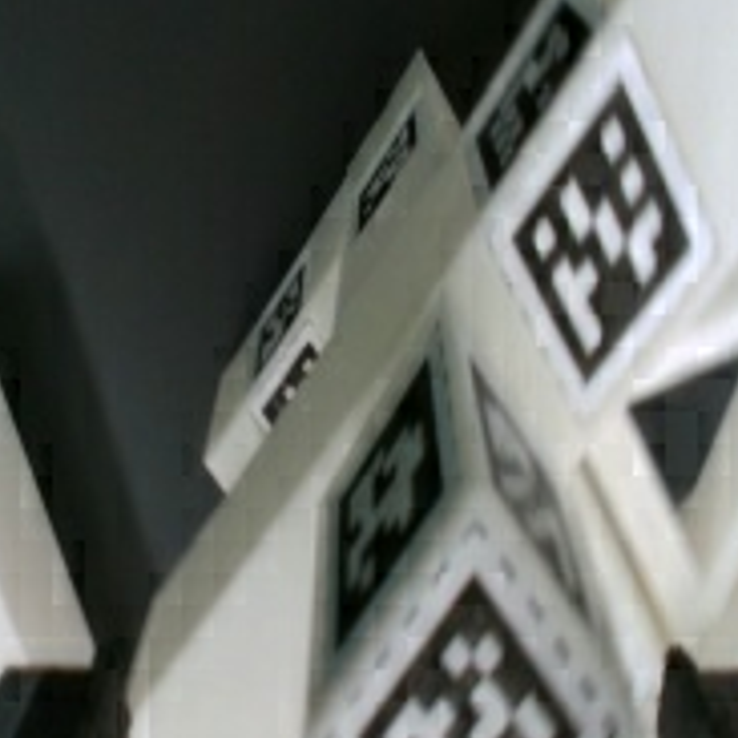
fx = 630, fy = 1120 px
Do you think the spot at pixel column 606, row 70 or the spot at pixel column 78, row 280 is closer to the camera? Answer in a sentence.
=> Between the spot at pixel column 606, row 70 and the spot at pixel column 78, row 280, the lens is nearest to the spot at pixel column 606, row 70.
Do you think the spot at pixel column 695, row 425 or the spot at pixel column 643, row 340 is closer to the camera? Answer in a sentence.
=> Between the spot at pixel column 695, row 425 and the spot at pixel column 643, row 340, the lens is nearest to the spot at pixel column 643, row 340.
Do you think the spot at pixel column 30, row 429 or the spot at pixel column 727, row 163 is closer to the camera? Answer in a sentence.
=> Between the spot at pixel column 30, row 429 and the spot at pixel column 727, row 163, the lens is nearest to the spot at pixel column 727, row 163.
what depth is the spot at pixel column 42, row 465 at
(Unit: mm) Answer in a sentence.
=> The camera is separated from the spot at pixel column 42, row 465 by 227 mm.
What's the length of the vector from the spot at pixel column 727, row 163 to the spot at pixel column 42, row 465? (Unit: mm) Answer in a sentence.
=> The actual distance between the spot at pixel column 727, row 163 and the spot at pixel column 42, row 465 is close to 218 mm.
How far is it from the spot at pixel column 30, row 429 over to the spot at pixel column 643, row 340? (Unit: mm) Answer in a sentence.
=> As the crow flies, the spot at pixel column 30, row 429 to the spot at pixel column 643, row 340 is 203 mm.
How far apart are the spot at pixel column 78, row 280 and the spot at pixel column 695, row 425 in real space, point to point? (Unit: mm) Answer in a sentence.
=> Going straight from the spot at pixel column 78, row 280 to the spot at pixel column 695, row 425 covers 208 mm.
